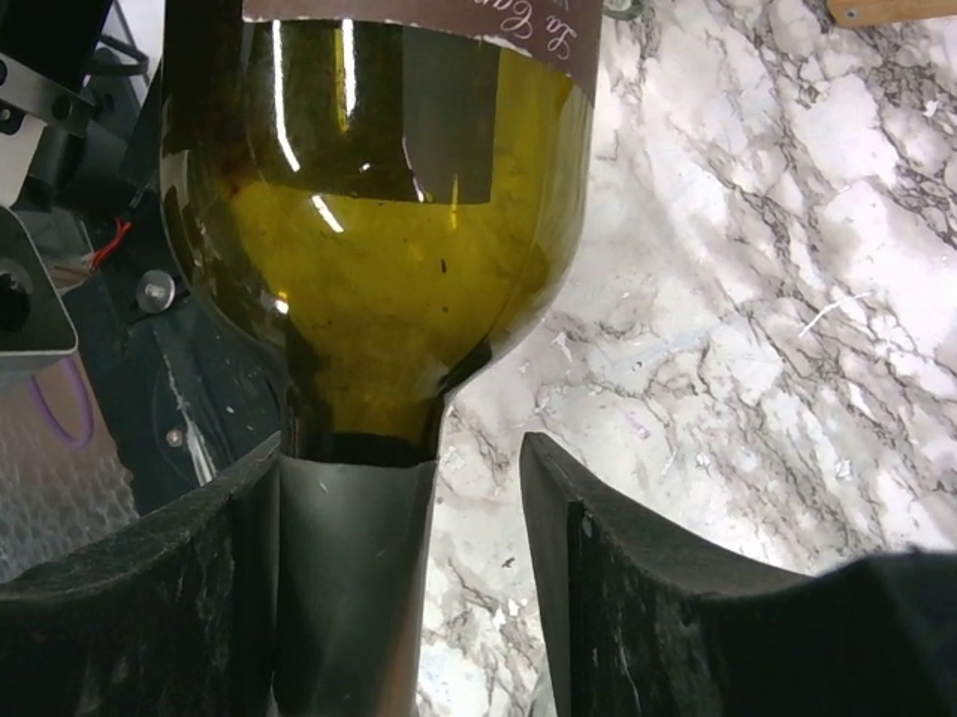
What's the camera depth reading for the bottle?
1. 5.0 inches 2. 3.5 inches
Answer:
2
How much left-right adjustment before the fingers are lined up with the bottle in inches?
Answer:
0.1 inches left
